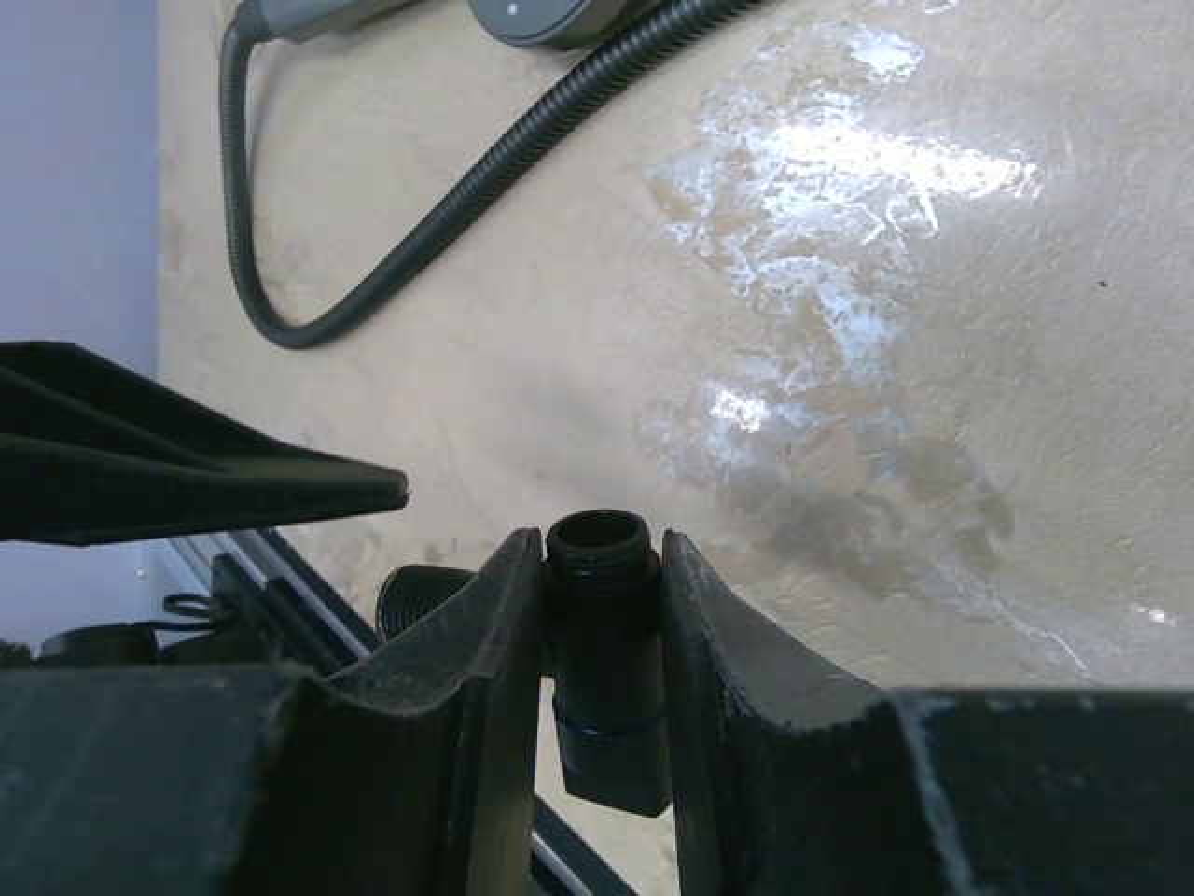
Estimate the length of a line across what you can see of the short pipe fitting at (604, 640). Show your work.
Real size ≈ 6.3 cm
Edges: (599, 510), (611, 806)
Apparent size = sqrt((611 - 599)^2 + (806 - 510)^2) = 296 px
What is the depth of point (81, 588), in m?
0.668
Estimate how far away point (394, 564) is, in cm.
39.1
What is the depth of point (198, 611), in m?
0.531
